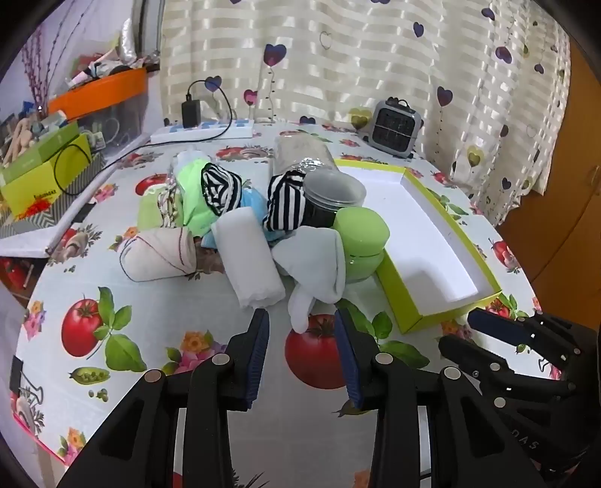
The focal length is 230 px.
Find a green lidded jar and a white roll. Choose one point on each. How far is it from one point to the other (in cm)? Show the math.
Green lidded jar: pixel (363, 240), depth ≈ 18.7 cm
White roll: pixel (252, 255), depth ≈ 20.1 cm
Gap in the image plane ≈ 9.5 cm
Depth gap = 20.1 - 18.7 = 1.4 cm
Straight-line distance = √(gap in the image plane² + depth gap²) = √(9.5² + 1.4²) = 9.6 cm
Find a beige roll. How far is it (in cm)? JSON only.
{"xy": [162, 255], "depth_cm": 17.5}
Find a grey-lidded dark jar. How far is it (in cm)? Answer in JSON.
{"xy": [332, 195], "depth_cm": 22.5}
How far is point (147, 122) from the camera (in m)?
0.503
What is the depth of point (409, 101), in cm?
52.8
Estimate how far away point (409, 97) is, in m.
0.518
